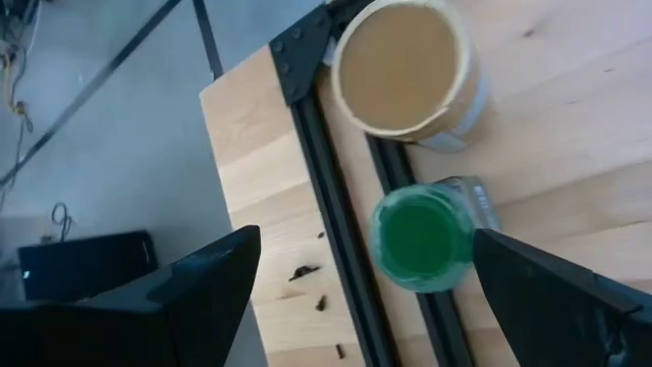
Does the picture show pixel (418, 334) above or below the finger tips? Below
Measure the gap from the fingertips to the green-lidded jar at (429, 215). About 4.4 cm
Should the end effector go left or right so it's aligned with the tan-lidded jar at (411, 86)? Right
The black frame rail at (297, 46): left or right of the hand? Left
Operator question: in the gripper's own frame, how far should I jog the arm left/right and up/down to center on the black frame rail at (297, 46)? 3.7 cm left, then 7.2 cm up
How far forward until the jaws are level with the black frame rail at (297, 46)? About 20.4 cm
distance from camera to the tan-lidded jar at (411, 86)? About 13.6 cm
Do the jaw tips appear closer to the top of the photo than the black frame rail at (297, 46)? No
